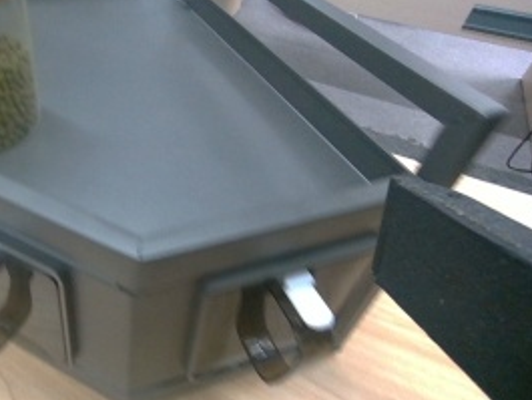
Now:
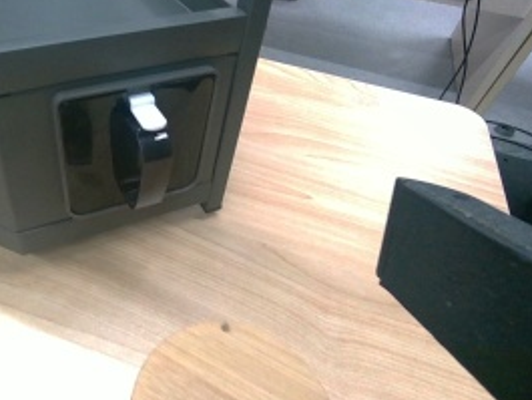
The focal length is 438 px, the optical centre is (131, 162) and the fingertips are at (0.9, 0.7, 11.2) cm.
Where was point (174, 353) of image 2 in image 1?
out of view
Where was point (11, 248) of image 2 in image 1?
out of view
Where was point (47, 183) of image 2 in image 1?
[171, 355]
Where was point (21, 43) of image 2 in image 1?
[175, 236]
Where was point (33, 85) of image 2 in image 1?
[181, 276]
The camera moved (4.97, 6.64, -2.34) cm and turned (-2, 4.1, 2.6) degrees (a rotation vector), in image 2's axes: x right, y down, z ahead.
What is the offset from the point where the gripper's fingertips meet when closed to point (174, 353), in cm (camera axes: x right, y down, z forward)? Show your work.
Same point in image 1: out of view, so can't triangulate
Estimated depth: about 14.8 cm
Right of the camera = (x - centre x) * depth / focal length = (174 - 131) * 14.8 / 438 = 1.5 cm
Down from the camera = (y - centre y) * depth / focal length = (353 - 162) * 14.8 / 438 = 6.5 cm
From the fingertips = (right, down, depth) - fingertips = (1.5, 6.5, 14.8) - (0.9, 0.7, 11.2) = (0.6, 5.8, 3.6) cm
Between the fingers? no
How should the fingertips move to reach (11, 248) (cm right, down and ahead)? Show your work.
Same point in image 1: out of view, so can't triangulate
Estimated depth: about 24.9 cm
Right of the camera = (x - centre x) * depth / focal length = (11 - 131) * 24.9 / 438 = -6.8 cm
Down from the camera = (y - centre y) * depth / focal length = (248 - 162) * 24.9 / 438 = 4.9 cm
From the fingertips = (right, down, depth) - fingertips = (-6.8, 4.9, 24.9) - (0.9, 0.7, 11.2) = (-7.7, 4.2, 13.7) cm
Between the fingers? no
